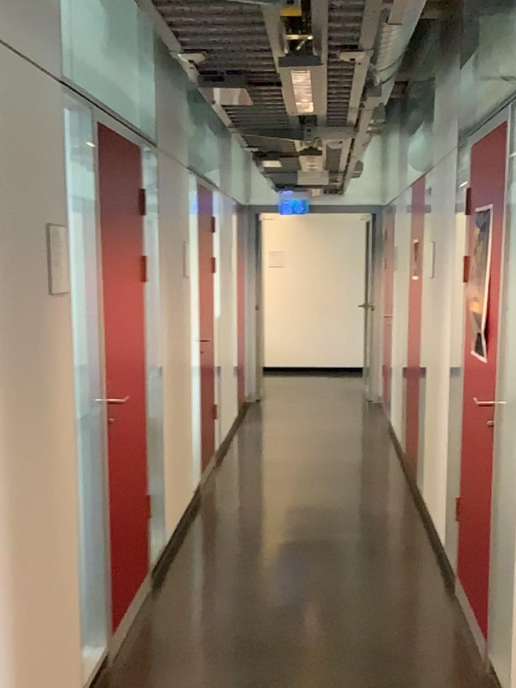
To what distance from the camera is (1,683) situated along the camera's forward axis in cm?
273

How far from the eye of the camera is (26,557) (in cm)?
312

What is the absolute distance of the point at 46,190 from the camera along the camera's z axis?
3247 mm

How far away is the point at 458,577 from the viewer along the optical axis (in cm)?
484

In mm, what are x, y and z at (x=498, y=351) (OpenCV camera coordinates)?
(866, 27, 3841)

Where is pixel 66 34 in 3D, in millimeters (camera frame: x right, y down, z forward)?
(-603, -971, 3504)

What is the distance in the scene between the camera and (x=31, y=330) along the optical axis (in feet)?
10.4

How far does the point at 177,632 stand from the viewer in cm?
457

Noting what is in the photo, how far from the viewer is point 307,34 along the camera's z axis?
3.27m

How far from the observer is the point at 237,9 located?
3.11 m

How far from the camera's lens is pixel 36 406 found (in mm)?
3226
